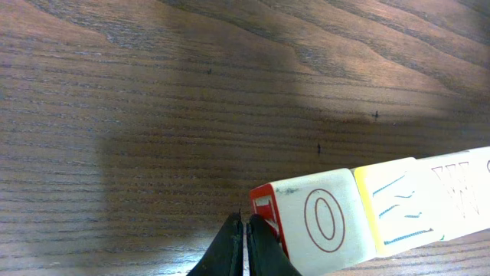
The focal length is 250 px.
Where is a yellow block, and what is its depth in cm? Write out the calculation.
Location: (398, 211)
Endpoints: (387, 162), (412, 247)
Apparent size = √((412 - 387)² + (247 - 162)²) = 89 px
True size ≈ 2.9 cm
Distance = focal length · true size / apparent size = 250 · 2.9 / 89 = 8.1 cm
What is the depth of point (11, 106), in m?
0.09
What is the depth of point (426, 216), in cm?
8.6
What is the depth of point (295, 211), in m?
0.08
